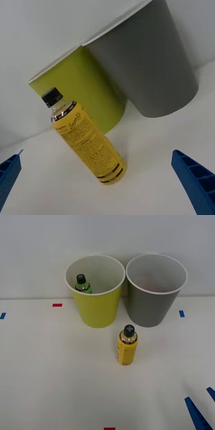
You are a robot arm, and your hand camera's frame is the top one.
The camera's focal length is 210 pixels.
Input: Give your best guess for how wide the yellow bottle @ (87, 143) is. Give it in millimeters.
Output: A grasp on the yellow bottle @ (87, 143) requires a jaw opening of about 58 mm.
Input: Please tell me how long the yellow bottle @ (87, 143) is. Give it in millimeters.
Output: The span of the yellow bottle @ (87, 143) along its longest direction is 208 mm.
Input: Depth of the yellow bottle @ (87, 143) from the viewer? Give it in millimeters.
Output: The z-distance from the camera to the yellow bottle @ (87, 143) is 349 mm.
